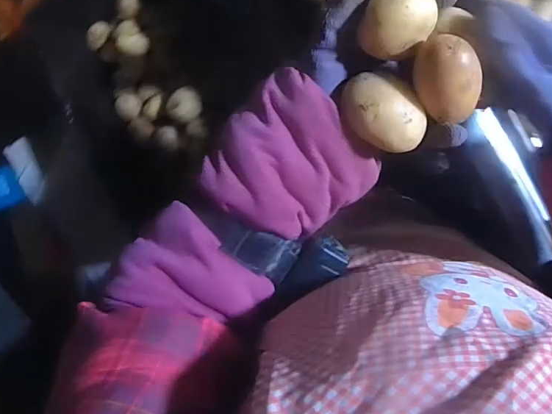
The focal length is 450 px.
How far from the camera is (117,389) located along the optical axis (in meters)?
0.199

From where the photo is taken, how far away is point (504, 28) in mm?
241

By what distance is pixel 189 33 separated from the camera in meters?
0.784

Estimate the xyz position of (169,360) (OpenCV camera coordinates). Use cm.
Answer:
(-5.8, 8.3, 22.8)

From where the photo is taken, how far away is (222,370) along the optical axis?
0.793 ft

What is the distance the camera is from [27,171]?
0.722 metres

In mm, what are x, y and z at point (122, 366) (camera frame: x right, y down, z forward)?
(-81, 84, 216)

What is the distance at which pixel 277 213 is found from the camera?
0.294m

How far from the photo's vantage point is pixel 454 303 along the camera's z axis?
0.707ft

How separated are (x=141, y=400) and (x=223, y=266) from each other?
0.116 metres

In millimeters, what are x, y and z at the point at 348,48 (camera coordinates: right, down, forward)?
(45, -100, 273)

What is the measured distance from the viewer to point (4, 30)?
615 mm

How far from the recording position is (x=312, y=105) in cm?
28.0
